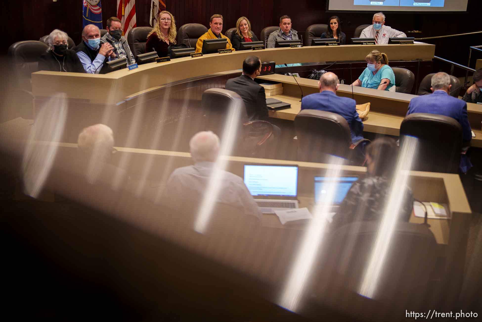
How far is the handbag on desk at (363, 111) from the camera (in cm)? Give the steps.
Opposite edges: (363, 103), (363, 120)
True size ~ 15.2 cm
Size in pixels = 120 - 103 = 17 px
Focal length ~ 430 px
Depth = focal length * true size / size in pixels = 430 * 15.2 / 17 = 384.5 cm
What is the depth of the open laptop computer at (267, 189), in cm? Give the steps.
Opposite edges: (243, 181), (297, 181)
True size ~ 31.1 cm
Size in pixels = 297 - 243 = 54 px
Depth = focal length * true size / size in pixels = 430 * 31.1 / 54 = 247.6 cm
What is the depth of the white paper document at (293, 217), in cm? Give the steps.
Opposite edges: (278, 217), (309, 211)
True size ~ 17.5 cm
Size in pixels = sqrt((309 - 278)**2 + (217 - 211)**2) = 32 px
Depth = focal length * true size / size in pixels = 430 * 17.5 / 32 = 235.2 cm
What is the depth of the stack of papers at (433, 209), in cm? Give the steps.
Opposite edges: (413, 209), (448, 211)
True size ~ 19.1 cm
Size in pixels = sqrt((448 - 413)**2 + (211 - 209)**2) = 35 px
Depth = focal length * true size / size in pixels = 430 * 19.1 / 35 = 234.7 cm
